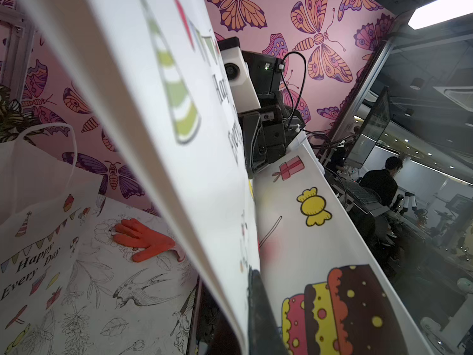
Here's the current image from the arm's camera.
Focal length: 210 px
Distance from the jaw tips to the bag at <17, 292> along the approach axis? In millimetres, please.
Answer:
117 millimeters
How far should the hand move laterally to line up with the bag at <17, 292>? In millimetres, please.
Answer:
left 306 millimeters
